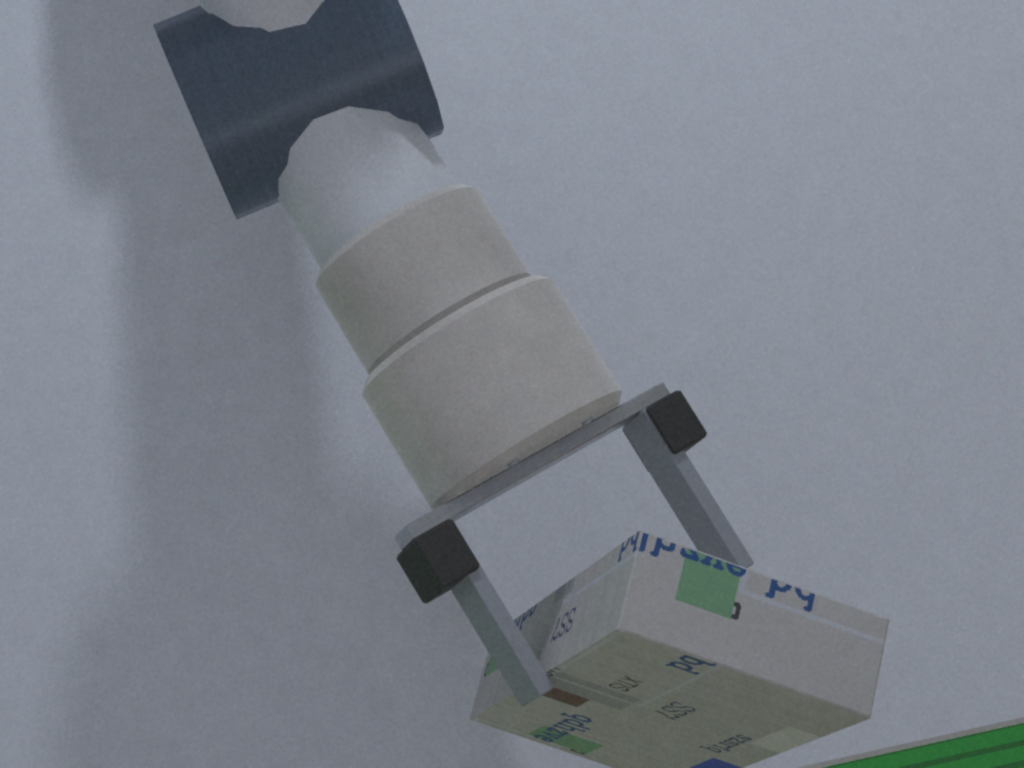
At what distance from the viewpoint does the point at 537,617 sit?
0.81 m

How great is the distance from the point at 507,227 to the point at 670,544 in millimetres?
288

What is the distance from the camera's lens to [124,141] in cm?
98.2

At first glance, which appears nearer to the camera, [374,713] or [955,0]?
[374,713]

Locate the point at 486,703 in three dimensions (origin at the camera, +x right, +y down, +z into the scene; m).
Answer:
(-0.010, 0.124, 0.836)

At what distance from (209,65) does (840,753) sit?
0.39 m

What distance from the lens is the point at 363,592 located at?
3.072ft

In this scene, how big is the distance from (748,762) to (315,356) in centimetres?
27.9

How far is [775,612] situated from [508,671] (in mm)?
111

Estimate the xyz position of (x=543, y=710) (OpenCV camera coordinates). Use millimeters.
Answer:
(12, 123, 814)

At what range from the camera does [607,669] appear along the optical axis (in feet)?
2.44

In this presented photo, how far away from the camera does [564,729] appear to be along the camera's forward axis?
32.73 inches

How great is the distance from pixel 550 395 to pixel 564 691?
0.357 ft

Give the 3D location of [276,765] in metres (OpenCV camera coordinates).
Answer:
(-0.101, 0.163, 0.920)

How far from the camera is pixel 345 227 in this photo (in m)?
0.79

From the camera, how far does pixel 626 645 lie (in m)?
0.71

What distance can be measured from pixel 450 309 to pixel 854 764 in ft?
3.12

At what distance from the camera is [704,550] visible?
82.2 cm

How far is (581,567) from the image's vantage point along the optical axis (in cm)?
93.8
